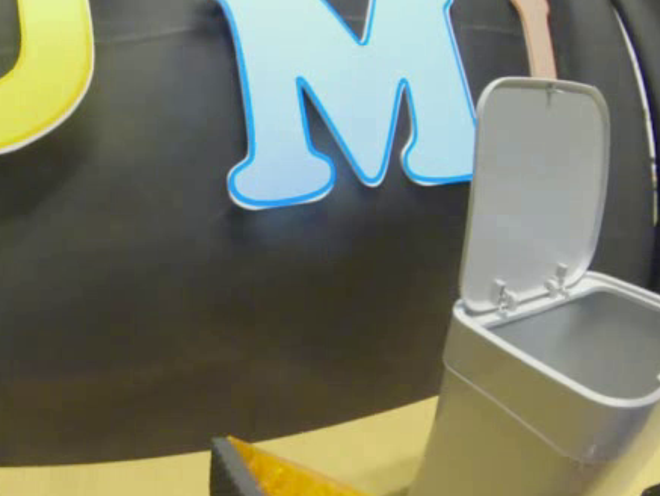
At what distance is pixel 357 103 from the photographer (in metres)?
0.554

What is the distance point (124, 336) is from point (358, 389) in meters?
0.326

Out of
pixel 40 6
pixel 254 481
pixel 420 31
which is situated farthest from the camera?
pixel 420 31

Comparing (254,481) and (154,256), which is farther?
(154,256)

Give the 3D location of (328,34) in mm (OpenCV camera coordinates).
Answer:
(23, -279, 531)

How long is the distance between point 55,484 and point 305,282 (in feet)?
1.368

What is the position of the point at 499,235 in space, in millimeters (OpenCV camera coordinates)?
(148, -11, 393)

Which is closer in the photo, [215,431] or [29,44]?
[29,44]

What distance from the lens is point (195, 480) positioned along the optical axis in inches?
20.48

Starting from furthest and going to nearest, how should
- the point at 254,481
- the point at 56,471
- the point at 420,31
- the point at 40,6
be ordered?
the point at 420,31 > the point at 56,471 > the point at 40,6 > the point at 254,481

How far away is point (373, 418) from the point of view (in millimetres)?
687

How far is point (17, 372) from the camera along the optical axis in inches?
16.95

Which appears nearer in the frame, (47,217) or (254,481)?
(254,481)

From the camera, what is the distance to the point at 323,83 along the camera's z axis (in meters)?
0.532

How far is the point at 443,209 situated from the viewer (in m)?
0.631

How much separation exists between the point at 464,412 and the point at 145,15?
525mm

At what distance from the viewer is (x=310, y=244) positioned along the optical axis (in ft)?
1.797

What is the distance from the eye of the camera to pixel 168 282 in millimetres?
491

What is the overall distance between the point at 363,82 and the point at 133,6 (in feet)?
0.919

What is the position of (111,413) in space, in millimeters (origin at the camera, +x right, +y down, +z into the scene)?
(-239, 226, 493)

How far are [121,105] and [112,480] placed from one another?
0.506 m

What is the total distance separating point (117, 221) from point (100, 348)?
162mm

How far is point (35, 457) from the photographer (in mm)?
463
